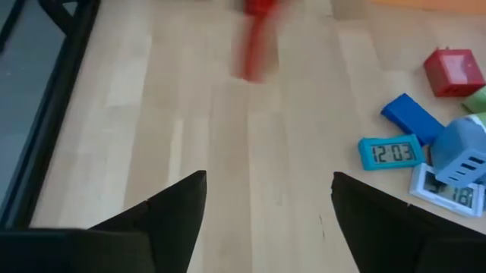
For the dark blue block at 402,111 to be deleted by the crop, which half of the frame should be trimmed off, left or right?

Right.

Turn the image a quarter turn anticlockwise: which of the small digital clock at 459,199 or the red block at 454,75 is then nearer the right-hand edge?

The small digital clock.

